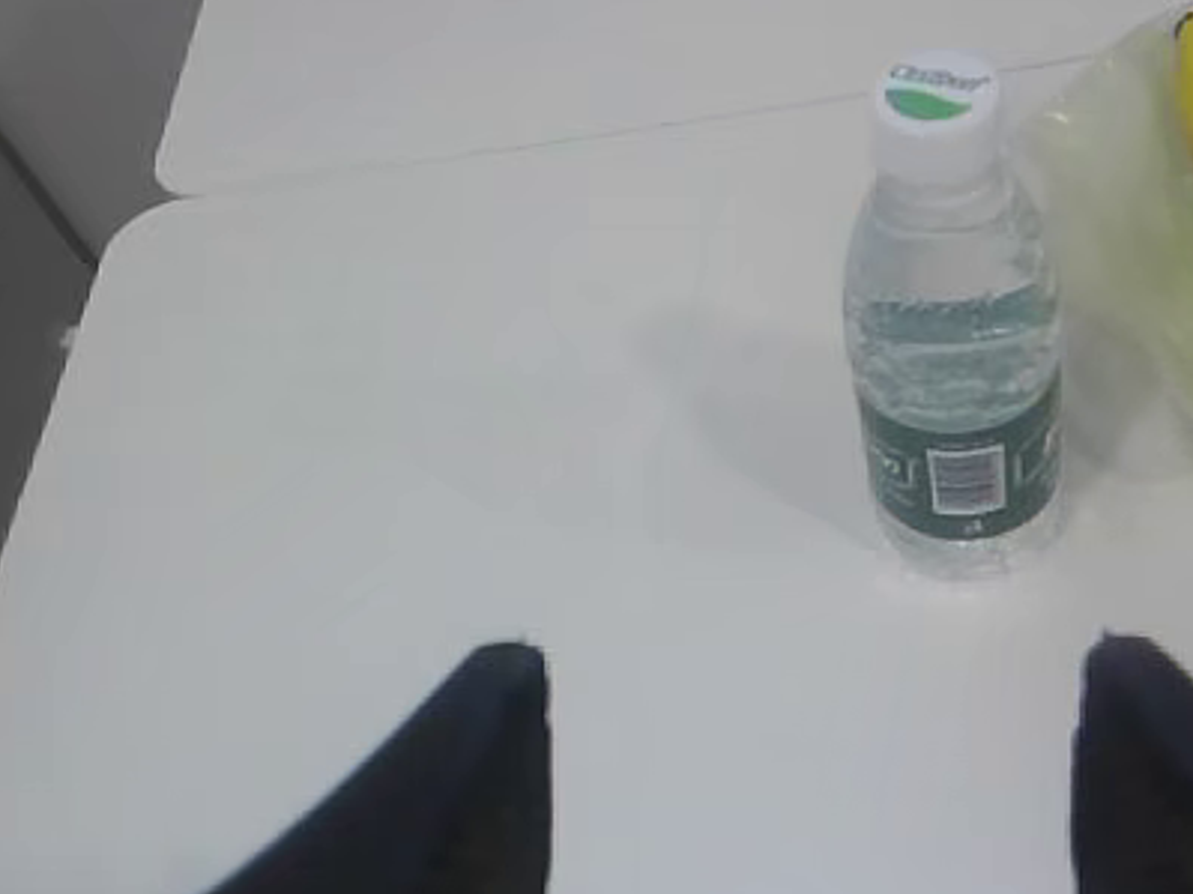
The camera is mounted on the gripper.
To grasp the bottle, the gripper must open about 2.1 in.
The breadth of the white cap is about 1.1 in.
